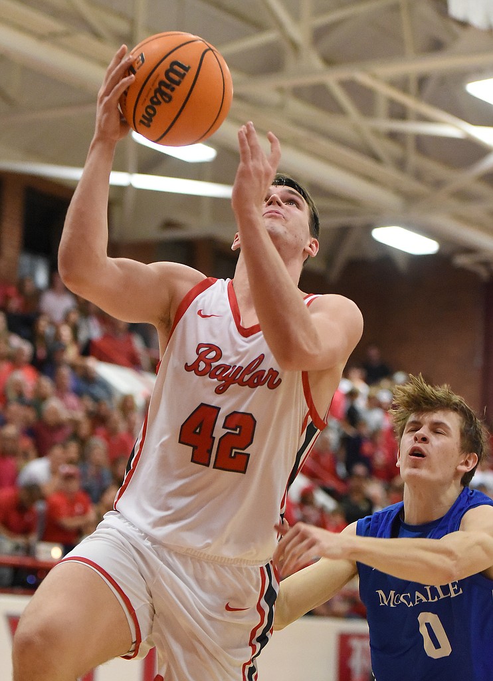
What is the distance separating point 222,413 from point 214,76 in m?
1.19

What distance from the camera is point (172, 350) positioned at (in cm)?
330

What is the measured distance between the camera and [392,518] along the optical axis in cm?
397

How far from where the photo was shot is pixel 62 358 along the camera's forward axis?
39.1 ft

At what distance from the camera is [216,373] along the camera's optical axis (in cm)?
318

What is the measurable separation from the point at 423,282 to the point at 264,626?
1974cm

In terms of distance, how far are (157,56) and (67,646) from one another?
1.89m

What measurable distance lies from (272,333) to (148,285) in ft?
2.13

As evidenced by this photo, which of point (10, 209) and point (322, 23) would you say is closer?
point (322, 23)

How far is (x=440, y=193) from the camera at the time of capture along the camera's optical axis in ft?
50.2

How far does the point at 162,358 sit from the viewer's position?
3.35m

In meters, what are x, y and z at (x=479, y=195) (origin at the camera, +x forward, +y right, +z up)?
(18.55, 4.42, 2.74)

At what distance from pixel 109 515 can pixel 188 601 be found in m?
0.41

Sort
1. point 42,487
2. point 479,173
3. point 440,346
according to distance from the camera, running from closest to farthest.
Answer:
point 42,487
point 479,173
point 440,346

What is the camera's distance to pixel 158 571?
10.0 ft

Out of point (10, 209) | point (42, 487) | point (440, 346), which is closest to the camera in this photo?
point (42, 487)

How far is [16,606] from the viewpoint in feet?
20.2

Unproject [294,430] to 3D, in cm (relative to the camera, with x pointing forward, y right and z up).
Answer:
(322, 16, -30)

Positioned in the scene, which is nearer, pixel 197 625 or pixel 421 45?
pixel 197 625

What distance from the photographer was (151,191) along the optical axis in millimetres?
19156

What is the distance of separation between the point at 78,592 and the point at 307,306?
116 centimetres

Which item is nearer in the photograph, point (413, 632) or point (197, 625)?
point (197, 625)

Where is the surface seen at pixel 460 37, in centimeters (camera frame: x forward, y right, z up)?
(1236, 271, 383)
